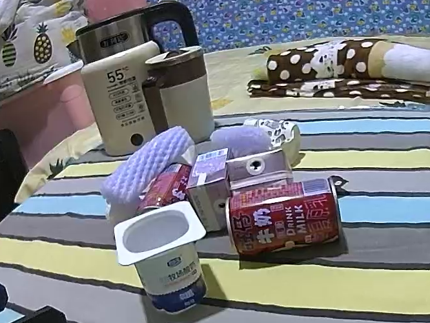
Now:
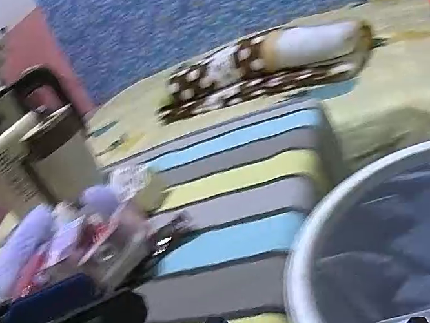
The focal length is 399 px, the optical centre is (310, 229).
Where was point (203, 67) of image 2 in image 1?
[307, 54]
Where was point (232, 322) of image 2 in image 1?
[408, 271]
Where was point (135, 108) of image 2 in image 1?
[214, 75]
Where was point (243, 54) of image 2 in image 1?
[349, 53]
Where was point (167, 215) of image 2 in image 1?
[309, 172]
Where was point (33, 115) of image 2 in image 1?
[156, 45]
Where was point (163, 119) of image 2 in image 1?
[251, 91]
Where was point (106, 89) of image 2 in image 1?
hidden
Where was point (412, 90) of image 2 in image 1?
out of view
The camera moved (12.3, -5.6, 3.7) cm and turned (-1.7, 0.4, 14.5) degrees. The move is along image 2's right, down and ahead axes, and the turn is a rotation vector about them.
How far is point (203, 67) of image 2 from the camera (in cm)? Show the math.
Same point in image 1: (307, 54)
Lens distortion: too large to triangulate
Estimated depth ≈ 83.6 cm
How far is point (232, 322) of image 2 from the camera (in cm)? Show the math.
Same point in image 1: (408, 271)
Lens distortion: small
With the camera's turn undone = (408, 271) rotated by (1.7, -0.4, -14.5) degrees = (411, 234)
Parallax in x = 411 - 232 = 179 px
Pixels from centre = 411 - 310 = 101 px
Depth = (focal length · move right - pixels from centre · move ahead) / parallax = (399 · 12.3 - 101 · 3.7) / 179 = (4907.7 - 373.7) / 179 = 4534 / 179 = 25.3 cm
